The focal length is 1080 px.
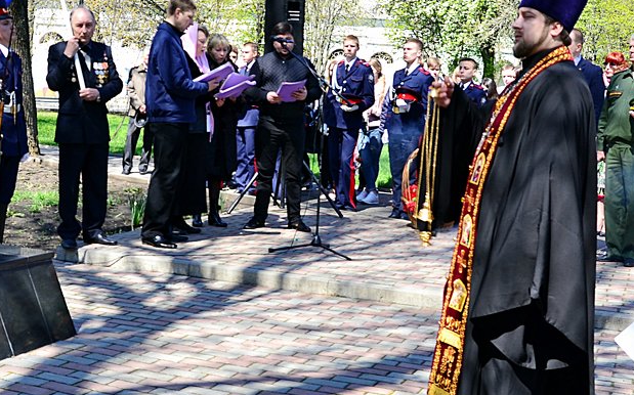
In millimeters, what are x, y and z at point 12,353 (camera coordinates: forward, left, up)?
(6636, 1884, -968)

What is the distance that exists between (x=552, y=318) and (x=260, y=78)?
777 centimetres

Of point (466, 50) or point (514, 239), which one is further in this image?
point (466, 50)

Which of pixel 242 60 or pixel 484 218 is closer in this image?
pixel 484 218

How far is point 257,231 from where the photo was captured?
40.6ft

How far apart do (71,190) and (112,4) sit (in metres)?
20.8

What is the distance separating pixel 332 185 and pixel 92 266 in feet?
21.0

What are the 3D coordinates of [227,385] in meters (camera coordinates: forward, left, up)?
(6.33, 0.53, -1.11)

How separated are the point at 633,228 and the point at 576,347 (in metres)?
6.85

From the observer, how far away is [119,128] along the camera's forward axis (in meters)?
29.6

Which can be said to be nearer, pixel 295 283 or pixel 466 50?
pixel 295 283

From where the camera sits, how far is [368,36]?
66.0 metres

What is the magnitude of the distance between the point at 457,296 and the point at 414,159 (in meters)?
5.00

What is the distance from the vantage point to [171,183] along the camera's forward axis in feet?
34.9

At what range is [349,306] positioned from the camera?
29.2ft

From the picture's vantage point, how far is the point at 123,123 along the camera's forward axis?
32737 mm

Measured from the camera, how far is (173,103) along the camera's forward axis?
1074 centimetres

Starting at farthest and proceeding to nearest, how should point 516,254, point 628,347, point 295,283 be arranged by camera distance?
point 295,283 → point 516,254 → point 628,347

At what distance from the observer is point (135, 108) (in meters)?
16.9

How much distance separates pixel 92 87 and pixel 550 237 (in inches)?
247

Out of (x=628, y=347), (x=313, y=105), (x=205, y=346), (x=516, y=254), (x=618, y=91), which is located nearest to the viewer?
(x=628, y=347)

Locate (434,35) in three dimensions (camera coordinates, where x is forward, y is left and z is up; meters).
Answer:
(50.27, -5.45, 7.52)

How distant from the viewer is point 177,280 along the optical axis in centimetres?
955
